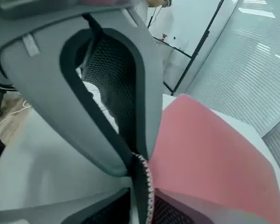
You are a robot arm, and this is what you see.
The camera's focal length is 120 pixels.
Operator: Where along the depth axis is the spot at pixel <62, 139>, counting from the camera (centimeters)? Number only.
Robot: 13.2
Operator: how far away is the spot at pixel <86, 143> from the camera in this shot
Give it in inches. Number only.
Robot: 2.5
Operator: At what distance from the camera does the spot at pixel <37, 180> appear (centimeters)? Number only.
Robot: 8.5
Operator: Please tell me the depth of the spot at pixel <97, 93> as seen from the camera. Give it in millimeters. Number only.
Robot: 226
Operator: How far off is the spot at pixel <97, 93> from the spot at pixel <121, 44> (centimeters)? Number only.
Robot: 15.5
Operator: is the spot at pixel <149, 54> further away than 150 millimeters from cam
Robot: no
